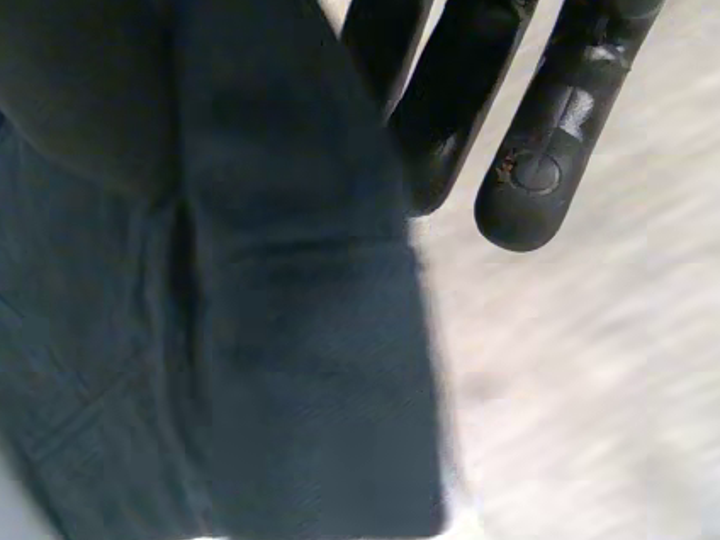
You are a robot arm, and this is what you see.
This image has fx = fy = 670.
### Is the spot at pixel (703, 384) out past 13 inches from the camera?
Yes

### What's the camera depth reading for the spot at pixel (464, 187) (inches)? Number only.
23.4

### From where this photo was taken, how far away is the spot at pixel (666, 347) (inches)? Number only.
21.1

